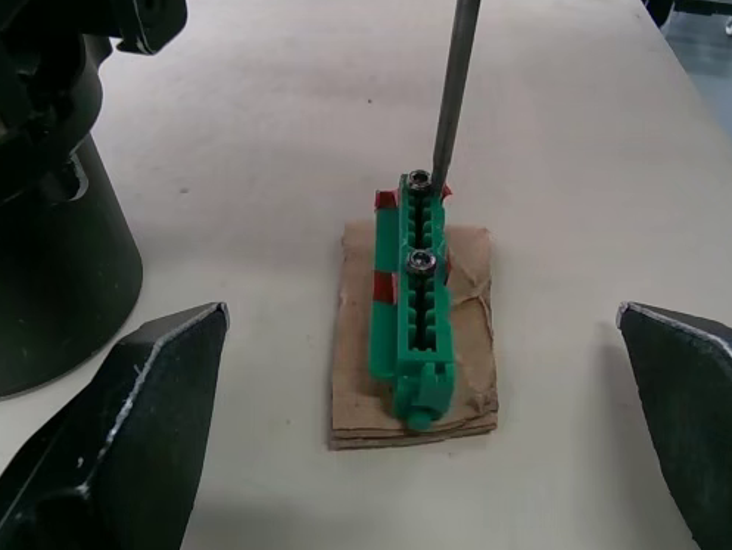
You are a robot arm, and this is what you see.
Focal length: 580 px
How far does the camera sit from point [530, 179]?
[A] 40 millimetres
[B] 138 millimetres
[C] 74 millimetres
[B]
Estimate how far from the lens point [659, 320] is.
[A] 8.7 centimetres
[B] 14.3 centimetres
[A]
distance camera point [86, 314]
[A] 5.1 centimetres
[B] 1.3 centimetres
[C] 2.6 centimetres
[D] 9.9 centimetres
[D]
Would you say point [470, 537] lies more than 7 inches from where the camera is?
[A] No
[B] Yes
[A]
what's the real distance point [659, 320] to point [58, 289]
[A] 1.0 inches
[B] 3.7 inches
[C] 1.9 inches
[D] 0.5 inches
[B]
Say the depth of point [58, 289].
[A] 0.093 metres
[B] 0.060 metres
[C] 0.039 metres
[A]
